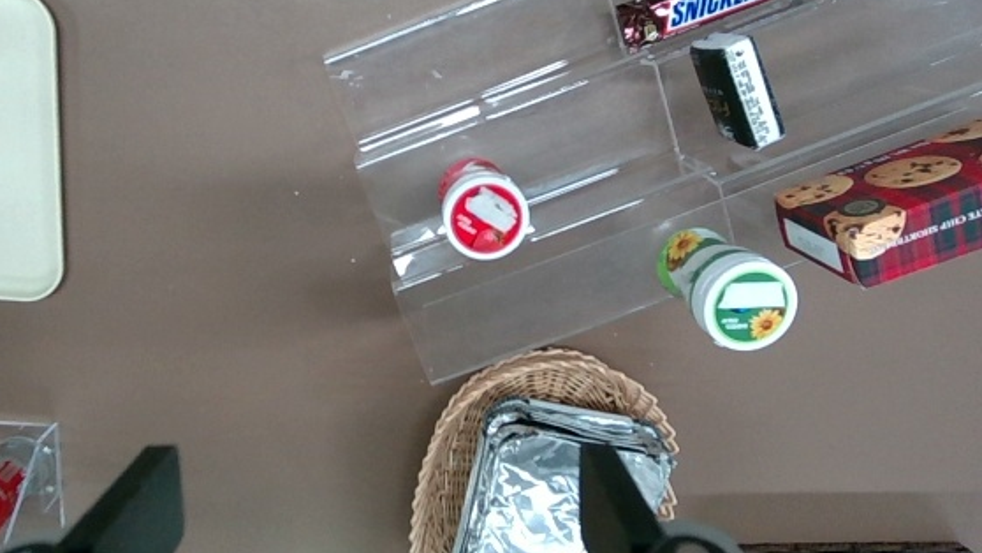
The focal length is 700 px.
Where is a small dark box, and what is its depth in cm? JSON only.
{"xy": [736, 87], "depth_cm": 44.2}
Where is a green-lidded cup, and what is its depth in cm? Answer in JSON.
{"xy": [729, 289], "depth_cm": 36.8}
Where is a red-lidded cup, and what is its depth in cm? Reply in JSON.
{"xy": [483, 212], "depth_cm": 40.7}
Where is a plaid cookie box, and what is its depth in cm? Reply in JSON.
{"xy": [896, 205], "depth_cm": 38.8}
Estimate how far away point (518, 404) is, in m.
0.571
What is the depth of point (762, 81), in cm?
44.0
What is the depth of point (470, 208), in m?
0.408
